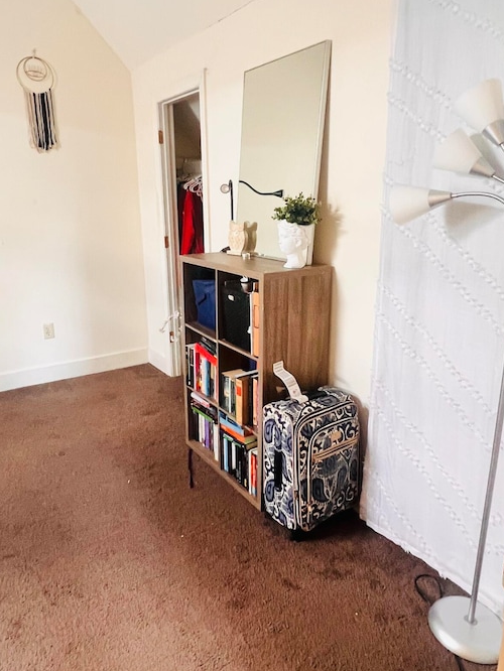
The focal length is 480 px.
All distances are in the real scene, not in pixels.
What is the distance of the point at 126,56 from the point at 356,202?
2.37 metres

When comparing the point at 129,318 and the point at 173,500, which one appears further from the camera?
the point at 129,318

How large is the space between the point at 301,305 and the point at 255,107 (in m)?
1.04

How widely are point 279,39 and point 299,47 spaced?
0.16 m

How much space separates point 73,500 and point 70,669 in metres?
0.89

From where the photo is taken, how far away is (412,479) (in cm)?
188

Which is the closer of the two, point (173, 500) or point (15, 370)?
point (173, 500)

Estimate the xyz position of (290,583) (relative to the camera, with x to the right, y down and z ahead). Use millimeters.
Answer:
(138, 900, 1797)

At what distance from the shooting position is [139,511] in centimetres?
219

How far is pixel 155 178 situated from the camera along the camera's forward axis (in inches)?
136

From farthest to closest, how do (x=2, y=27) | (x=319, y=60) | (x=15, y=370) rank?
(x=15, y=370) → (x=2, y=27) → (x=319, y=60)

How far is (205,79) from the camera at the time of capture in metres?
2.69

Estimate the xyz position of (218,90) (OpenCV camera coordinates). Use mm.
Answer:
(-187, -1349, 2605)

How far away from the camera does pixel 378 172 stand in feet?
6.01

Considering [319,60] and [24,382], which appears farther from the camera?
[24,382]

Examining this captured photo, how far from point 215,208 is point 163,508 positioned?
168cm

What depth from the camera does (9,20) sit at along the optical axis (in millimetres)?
2929

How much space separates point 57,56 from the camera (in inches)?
124

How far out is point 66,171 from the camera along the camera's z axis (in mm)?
3351

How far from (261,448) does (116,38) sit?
114 inches

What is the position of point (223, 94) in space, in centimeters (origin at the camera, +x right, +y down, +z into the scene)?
(-16, -131, 257)

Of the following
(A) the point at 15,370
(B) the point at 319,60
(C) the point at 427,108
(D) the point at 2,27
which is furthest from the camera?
(A) the point at 15,370

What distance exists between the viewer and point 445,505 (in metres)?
1.79
